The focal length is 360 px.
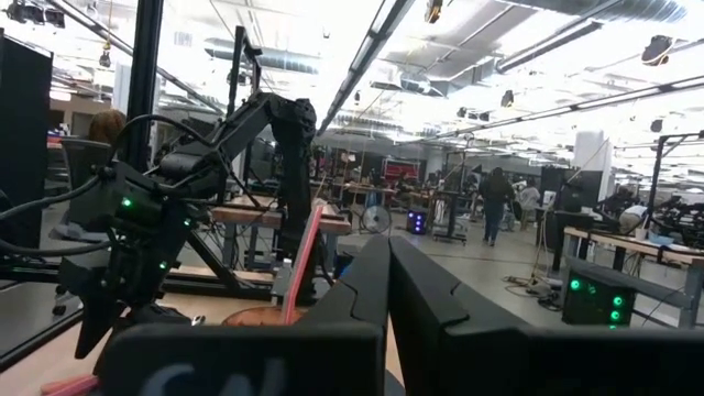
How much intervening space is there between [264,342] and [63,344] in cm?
65.6

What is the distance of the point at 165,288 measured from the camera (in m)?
0.756

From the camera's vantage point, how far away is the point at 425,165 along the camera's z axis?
5.549 m

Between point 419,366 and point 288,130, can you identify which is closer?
point 419,366

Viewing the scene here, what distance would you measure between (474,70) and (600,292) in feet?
11.226

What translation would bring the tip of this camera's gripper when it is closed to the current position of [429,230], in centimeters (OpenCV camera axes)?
(120.0, 52.5, 538.1)

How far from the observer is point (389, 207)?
18.009ft

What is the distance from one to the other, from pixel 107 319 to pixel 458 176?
5428mm

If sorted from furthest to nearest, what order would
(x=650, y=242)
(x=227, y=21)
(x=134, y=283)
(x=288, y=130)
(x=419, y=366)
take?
(x=227, y=21) → (x=650, y=242) → (x=288, y=130) → (x=134, y=283) → (x=419, y=366)

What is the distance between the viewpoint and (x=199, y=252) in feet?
2.511

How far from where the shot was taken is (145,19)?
2.307 ft

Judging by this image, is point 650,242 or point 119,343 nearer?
point 119,343

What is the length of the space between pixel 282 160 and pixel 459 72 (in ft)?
16.962

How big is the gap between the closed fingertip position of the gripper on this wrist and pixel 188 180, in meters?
0.408

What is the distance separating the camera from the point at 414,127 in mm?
5495

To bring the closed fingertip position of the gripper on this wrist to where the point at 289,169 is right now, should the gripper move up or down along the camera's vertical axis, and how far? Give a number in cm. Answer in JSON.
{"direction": "up", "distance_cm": 6.8}

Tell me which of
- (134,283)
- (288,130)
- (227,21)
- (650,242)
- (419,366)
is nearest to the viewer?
(419,366)

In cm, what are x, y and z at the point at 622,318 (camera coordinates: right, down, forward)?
(208.0, 94.7, 269.9)

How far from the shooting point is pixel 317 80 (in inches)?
204.58

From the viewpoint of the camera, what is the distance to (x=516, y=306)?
10.729 ft

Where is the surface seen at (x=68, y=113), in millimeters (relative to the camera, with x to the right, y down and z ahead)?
(-3499, -1007, 4355)

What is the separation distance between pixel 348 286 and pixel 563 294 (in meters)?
3.724

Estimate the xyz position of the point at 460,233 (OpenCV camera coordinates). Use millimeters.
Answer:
(1654, 583, 5377)

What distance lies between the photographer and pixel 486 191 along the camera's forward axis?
531.2 cm

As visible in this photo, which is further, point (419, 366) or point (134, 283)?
point (134, 283)

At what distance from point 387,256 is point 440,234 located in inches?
220.37

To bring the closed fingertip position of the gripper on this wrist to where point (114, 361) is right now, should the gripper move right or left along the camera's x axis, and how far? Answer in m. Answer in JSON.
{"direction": "left", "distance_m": 0.033}
